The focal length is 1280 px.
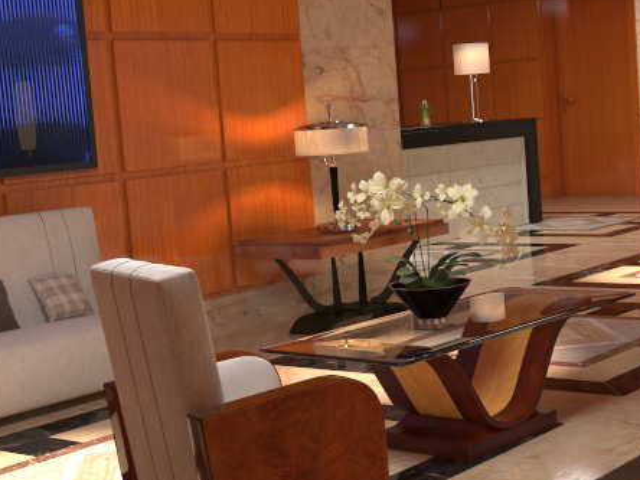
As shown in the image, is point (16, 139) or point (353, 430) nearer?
point (353, 430)

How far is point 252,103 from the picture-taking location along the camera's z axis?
829cm

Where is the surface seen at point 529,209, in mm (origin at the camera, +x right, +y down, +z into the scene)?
(2262, -327, 13654)

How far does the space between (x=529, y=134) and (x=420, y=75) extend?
15.1 ft

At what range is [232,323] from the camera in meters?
8.25

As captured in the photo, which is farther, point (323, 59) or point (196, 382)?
point (323, 59)

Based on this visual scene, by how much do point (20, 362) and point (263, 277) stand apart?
8.09 ft

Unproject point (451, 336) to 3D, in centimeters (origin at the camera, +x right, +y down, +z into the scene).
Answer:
(49, 36, 477)

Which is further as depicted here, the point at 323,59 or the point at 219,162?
the point at 323,59

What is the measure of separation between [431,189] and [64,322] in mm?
6367

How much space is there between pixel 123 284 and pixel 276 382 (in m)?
0.77

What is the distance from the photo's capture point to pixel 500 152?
524 inches

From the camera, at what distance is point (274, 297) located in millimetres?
8526

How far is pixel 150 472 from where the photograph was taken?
154 inches

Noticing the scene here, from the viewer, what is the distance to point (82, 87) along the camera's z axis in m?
7.25

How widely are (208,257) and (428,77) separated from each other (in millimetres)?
10343

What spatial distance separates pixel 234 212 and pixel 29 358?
227 centimetres

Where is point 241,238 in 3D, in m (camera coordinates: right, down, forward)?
(-0.49, -0.01, 8.23)

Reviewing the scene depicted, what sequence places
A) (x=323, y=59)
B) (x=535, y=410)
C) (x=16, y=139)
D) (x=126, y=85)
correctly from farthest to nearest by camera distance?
(x=323, y=59), (x=126, y=85), (x=16, y=139), (x=535, y=410)

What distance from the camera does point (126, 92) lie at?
7532 millimetres

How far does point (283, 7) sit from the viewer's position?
334 inches

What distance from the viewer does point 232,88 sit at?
8154 millimetres

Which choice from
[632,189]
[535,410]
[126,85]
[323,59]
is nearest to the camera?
[535,410]
